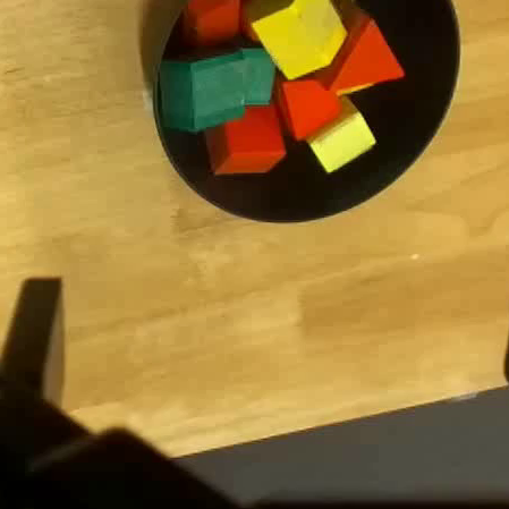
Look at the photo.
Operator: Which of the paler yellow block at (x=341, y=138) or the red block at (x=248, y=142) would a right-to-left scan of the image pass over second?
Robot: The red block.
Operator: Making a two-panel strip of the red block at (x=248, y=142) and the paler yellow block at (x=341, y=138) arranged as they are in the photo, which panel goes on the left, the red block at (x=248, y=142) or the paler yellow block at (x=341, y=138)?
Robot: The red block.
